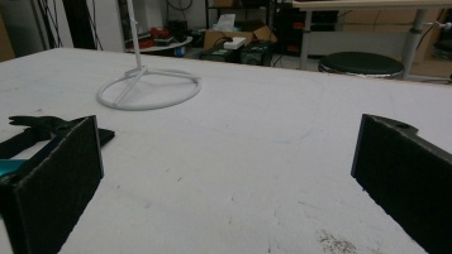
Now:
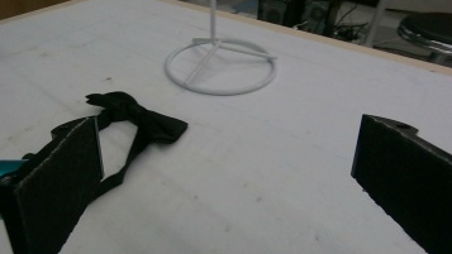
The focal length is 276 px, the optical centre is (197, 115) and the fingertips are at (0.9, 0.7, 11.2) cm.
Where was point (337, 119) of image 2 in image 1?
[255, 114]
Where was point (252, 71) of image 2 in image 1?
[178, 90]
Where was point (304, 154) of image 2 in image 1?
[223, 141]
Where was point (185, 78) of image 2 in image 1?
[114, 100]
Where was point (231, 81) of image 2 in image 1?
[158, 99]
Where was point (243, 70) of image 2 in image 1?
[170, 90]
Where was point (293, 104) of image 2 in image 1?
[215, 108]
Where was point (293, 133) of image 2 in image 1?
[214, 128]
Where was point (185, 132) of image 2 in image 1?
[112, 139]
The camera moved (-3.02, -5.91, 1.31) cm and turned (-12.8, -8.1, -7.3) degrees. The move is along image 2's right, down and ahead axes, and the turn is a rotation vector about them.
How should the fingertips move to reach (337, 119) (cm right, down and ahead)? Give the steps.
In image 1: (255, 114)
Lens distortion: small
Without the rotation = (255, 114) rotated by (12.8, 8.1, 7.3) degrees = (303, 61)
Parallax in y = 61 - 119 = -58 px
Pixels from centre = 61 - 115 = -54 px
Depth = (focal length * move down - pixels from centre * move ahead) / parallax = (276 * (-5.91) - (-54) * 1.31) / (-58) = (-1631.16 - (-70.74)) / (-58) = -1560.42 / (-58) = 26.9 cm
Right of the camera: about 13.8 cm
Down from the camera: about 0.4 cm
From the fingertips = (right, down, depth) - fingertips = (13.8, 0.4, 26.9) - (0.9, 0.7, 11.2) = (12.9, -0.3, 15.7) cm
Between the fingers? no
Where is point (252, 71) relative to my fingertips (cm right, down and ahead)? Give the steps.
In image 1: (178, 90)
Lens distortion: small
Without the rotation = (178, 90) rotated by (12.8, 8.1, 7.3) degrees = (225, 26)
Parallax in y = 26 - 71 = -45 px
Pixels from centre = 26 - 115 = -89 px
Depth = (focal length * move down - pixels from centre * move ahead) / parallax = (276 * (-5.91) - (-89) * 1.31) / (-45) = (-1631.16 - (-116.59)) / (-45) = -1514.57 / (-45) = 33.7 cm
Right of the camera = (x - centre x) * depth / focal length = (252 - 197) * 33.7 / 276 = 6.7 cm
Down from the camera = (y - centre y) * depth / focal length = (71 - 115) * 33.7 / 276 = -5.4 cm
From the fingertips = (right, down, depth) - fingertips = (6.7, -5.4, 33.7) - (0.9, 0.7, 11.2) = (5.8, -6.1, 22.5) cm
Between the fingers? no
